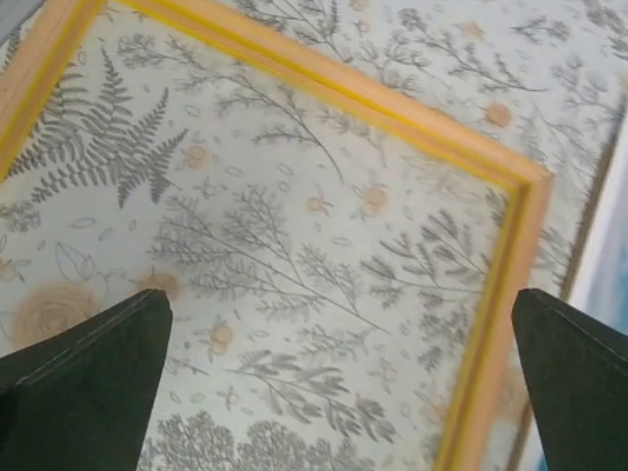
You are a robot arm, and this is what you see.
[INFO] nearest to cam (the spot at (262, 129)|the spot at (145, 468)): the spot at (145, 468)
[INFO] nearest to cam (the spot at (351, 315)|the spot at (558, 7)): the spot at (351, 315)
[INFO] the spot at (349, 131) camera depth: 391 mm
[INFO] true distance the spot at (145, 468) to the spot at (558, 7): 440 mm
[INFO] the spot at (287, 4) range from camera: 395 mm
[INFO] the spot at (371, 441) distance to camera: 360 mm
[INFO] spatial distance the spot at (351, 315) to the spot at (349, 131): 120 mm
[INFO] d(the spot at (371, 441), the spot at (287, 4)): 286 mm
